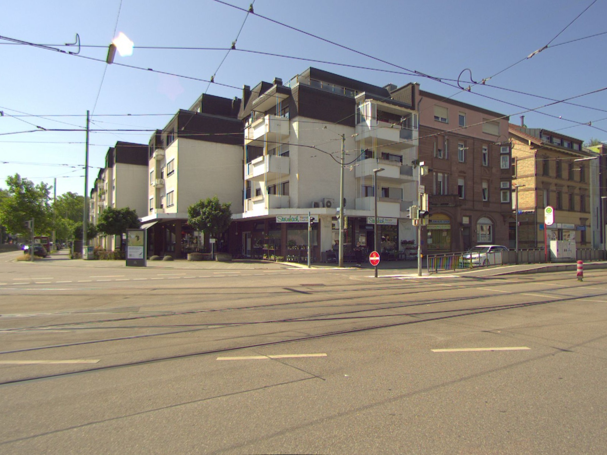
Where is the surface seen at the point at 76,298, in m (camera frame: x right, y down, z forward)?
(-6.00, 1.79, 9.62)

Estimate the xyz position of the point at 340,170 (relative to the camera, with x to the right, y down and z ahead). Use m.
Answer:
(2.46, -3.62, 24.80)

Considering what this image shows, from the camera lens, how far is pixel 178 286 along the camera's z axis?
1234cm

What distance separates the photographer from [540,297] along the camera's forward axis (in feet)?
34.8

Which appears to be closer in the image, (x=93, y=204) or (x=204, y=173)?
(x=204, y=173)

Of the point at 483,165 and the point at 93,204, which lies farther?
the point at 93,204

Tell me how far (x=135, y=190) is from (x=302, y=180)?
25.2 metres

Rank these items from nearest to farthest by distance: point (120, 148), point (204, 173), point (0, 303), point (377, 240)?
point (0, 303) < point (377, 240) < point (204, 173) < point (120, 148)

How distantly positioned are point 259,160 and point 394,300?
65.0ft

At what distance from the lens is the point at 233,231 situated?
3443cm

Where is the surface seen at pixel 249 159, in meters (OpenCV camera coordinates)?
(-4.13, -5.00, 28.49)

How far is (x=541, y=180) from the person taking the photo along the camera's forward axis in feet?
147

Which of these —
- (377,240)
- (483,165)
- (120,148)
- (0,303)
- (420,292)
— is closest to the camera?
(0,303)

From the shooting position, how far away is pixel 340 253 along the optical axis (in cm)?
2459

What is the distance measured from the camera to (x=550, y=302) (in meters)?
9.71

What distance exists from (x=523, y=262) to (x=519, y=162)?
28589 millimetres

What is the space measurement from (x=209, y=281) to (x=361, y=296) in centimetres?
662

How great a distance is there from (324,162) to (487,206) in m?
20.6

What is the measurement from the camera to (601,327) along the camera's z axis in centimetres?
657

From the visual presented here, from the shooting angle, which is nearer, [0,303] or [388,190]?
[0,303]

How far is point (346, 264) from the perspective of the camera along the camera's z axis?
2575 centimetres

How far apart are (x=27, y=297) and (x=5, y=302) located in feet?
2.92

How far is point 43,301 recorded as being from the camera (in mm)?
9173
